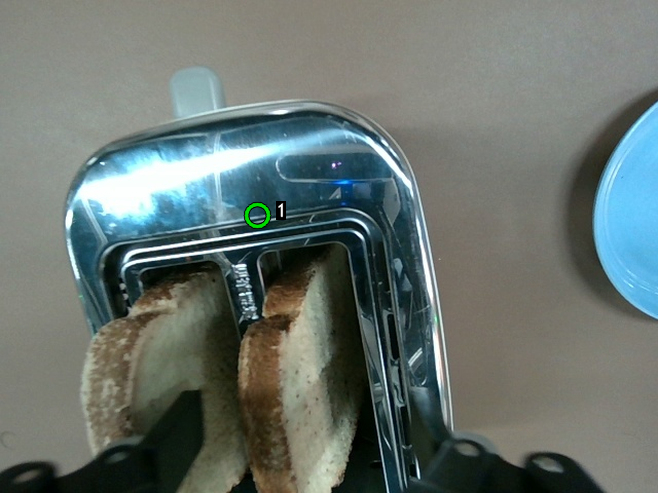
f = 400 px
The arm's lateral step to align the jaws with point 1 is 0.02 m left.
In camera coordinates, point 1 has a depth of 0.15 m.
